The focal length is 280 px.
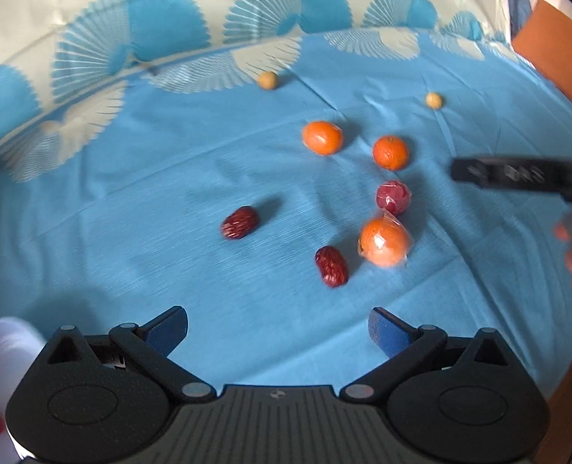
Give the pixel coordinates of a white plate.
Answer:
(7, 340)

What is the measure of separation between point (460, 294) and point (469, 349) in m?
0.15

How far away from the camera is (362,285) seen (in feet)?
0.67

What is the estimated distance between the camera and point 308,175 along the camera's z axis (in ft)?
0.85

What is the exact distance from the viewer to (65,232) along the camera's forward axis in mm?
228

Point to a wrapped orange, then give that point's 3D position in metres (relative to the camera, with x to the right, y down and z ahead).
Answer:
(385, 242), at (0.072, 0.007, 0.193)

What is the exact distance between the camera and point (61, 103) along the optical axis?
0.30 meters

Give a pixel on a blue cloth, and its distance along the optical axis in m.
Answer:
[138, 217], 0.236 m

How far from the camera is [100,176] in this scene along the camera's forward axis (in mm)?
264

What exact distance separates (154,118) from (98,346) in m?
0.32

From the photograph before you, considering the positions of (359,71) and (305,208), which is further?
(359,71)

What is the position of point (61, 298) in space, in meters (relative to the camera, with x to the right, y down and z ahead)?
(-0.212, 0.061, 0.193)

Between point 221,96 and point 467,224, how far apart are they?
0.33m

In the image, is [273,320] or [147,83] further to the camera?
[147,83]

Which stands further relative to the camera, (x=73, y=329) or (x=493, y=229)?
(x=493, y=229)

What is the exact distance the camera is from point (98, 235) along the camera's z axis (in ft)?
0.74

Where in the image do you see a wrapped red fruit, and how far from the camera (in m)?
(393,197), 0.221 m

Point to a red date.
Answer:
(331, 266)

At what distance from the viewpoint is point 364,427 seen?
46 mm

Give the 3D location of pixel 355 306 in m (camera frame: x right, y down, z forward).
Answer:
(0.051, 0.054, 0.195)

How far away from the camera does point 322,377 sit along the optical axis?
16.8cm

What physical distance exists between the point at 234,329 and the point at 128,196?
0.575 feet
